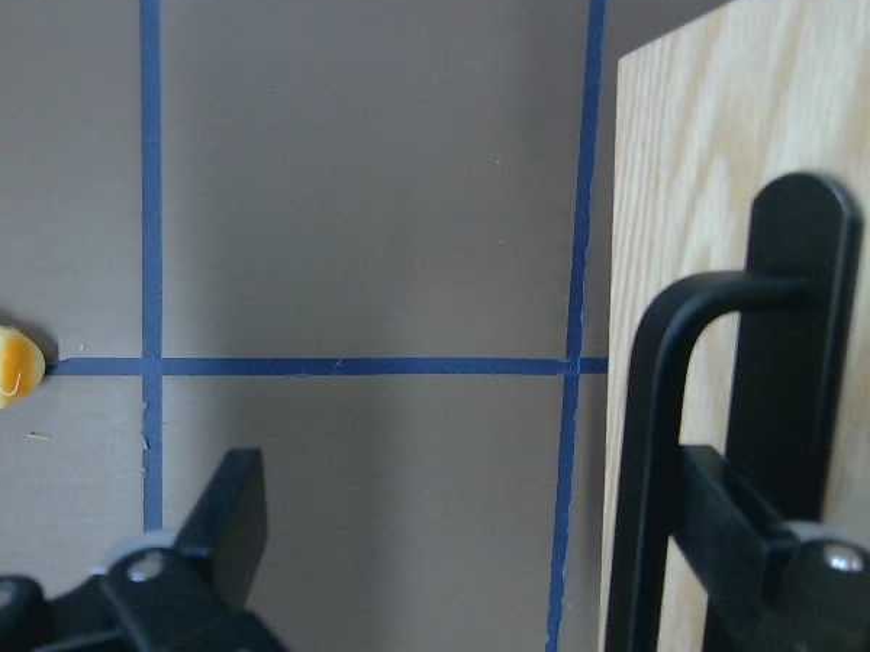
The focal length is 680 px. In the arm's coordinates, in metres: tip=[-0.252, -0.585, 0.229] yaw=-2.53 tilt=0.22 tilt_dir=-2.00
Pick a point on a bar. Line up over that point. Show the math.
Bar: pixel (640, 477)
Going straight down, the gripper lands at: (372, 334)
Gap right in the picture ≈ 0.032 m
Gap up in the picture ≈ 0.003 m
Picture right, in the arm's axes = (cos(yaw), sin(yaw)) = (cos(-2.53), sin(-2.53)) = (-0.819, -0.574)
Picture up, in the arm's axes = (-sin(yaw), cos(yaw)) = (0.574, -0.819)
Move = gap right × picture right + gap up × picture up = 0.032 × (-0.819, -0.574) + 0.003 × (0.574, -0.819) = (-0.024, -0.021) m
Goal = tip + move = (-0.252, -0.585) + (-0.024, -0.021) = (-0.276, -0.606) m
Length of the move = √((-0.024)² + (-0.021)²) = 0.032 m
Lined up before the move (within 0.02 m)? 0.032 ≥ 0.02, so no
